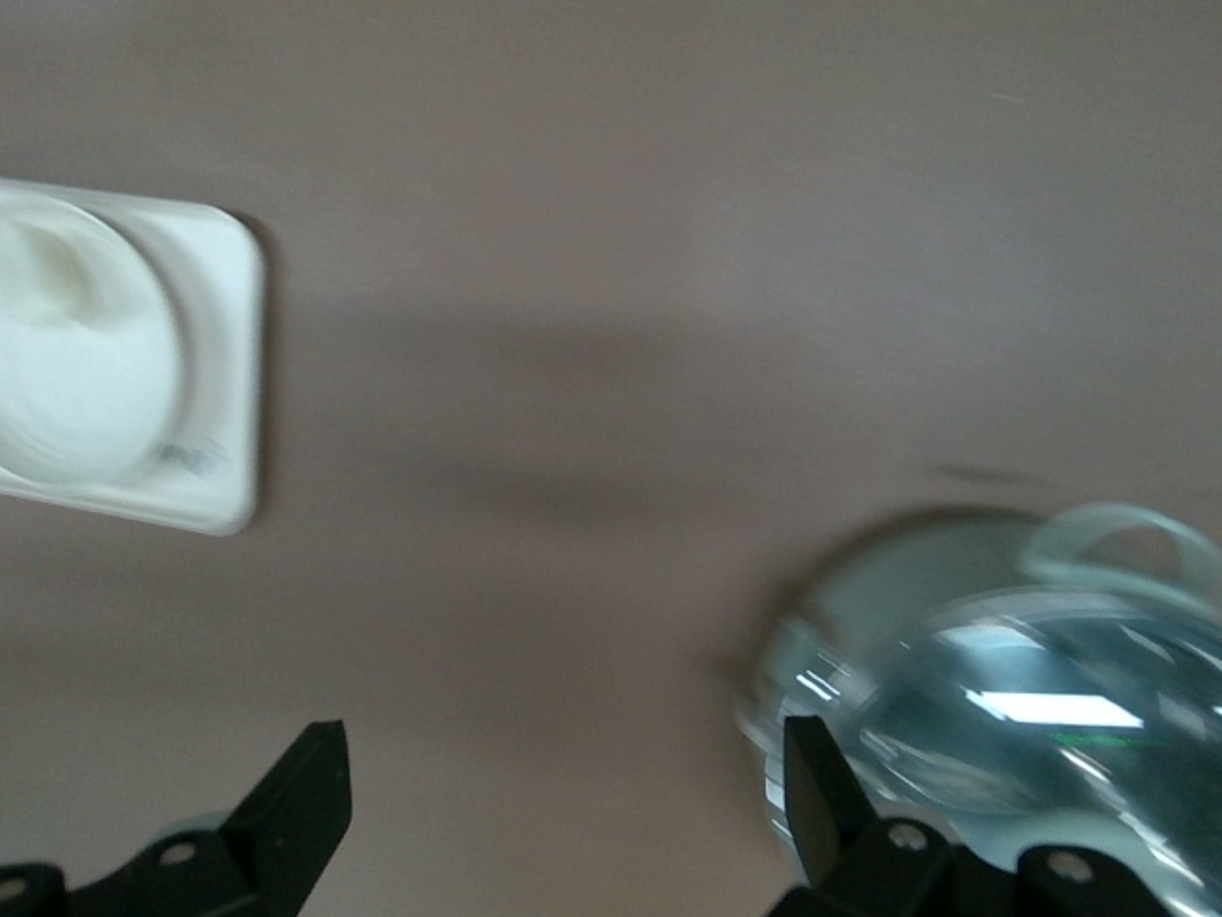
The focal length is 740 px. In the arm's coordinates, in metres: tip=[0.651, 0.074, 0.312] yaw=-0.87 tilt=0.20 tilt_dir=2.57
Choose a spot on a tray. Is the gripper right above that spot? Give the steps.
Tray: at (222, 384)
Spot straight below the gripper: (687, 471)
Gap right in the image ~ -0.318 m
Gap up in the image ~ 0.054 m
Image right, in the arm's axes = (cos(yaw), sin(yaw)) = (cos(-0.87), sin(-0.87)) = (0.645, -0.764)
Image up, in the arm's axes = (-sin(yaw), cos(yaw)) = (0.764, 0.645)
Move = gap right * image right + gap up * image up = -0.318 * (0.645, -0.764) + 0.054 * (0.764, 0.645) = (-0.164, 0.278) m
New position = tip + move = (0.651, 0.074) + (-0.164, 0.278) = (0.487, 0.352) m
Length of the move = sqrt((-0.164)**2 + 0.278**2) = 0.323 m
Lined up (within 0.02 m)? 0.323 >= 0.02, so no
